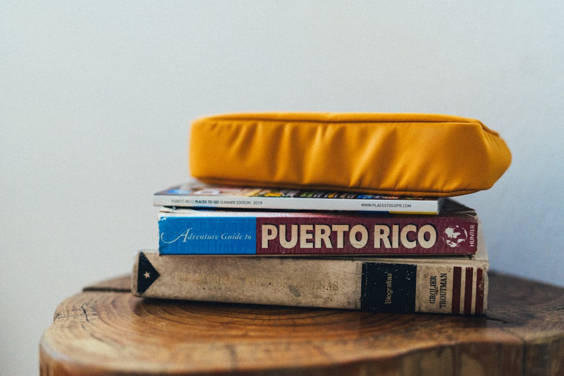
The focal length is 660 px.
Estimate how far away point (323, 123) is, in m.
0.48
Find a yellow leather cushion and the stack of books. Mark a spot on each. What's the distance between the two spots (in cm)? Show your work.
Yellow leather cushion: at (348, 153), depth ~ 47.1 cm
Stack of books: at (315, 249), depth ~ 44.2 cm
Gap across the image ~ 7.1 cm
Depth gap = 47.1 - 44.2 = 2.9 cm
Distance = sqrt(gap across the image**2 + depth gap**2) = sqrt(7.1**2 + 2.9**2) = 7.7 cm
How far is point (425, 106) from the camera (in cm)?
61.0
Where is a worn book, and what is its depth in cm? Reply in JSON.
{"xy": [320, 281], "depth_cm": 44.7}
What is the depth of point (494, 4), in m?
0.58
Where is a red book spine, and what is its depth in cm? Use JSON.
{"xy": [366, 234], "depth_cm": 44.2}
